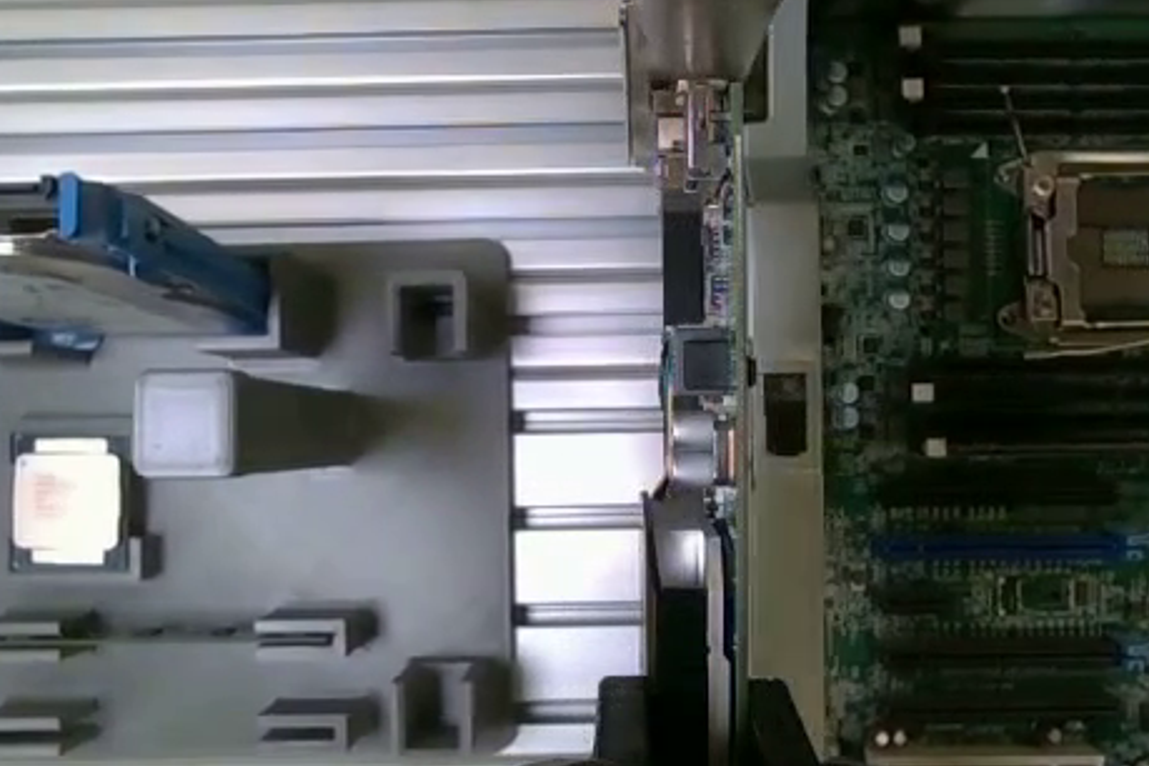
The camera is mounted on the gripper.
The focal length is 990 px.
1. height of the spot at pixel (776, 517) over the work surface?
6.7 in.
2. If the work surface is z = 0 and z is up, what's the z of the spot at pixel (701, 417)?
9.6 in.
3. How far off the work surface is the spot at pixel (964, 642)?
0.8 in.
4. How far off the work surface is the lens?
15.9 in.
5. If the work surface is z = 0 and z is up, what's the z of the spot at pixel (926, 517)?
0.9 in.
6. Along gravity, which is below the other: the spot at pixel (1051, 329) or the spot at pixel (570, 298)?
The spot at pixel (570, 298).
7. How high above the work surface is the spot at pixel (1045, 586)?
0.8 in.
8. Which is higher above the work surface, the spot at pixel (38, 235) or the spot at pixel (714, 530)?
The spot at pixel (714, 530).
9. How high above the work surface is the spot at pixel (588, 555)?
0.0 in.
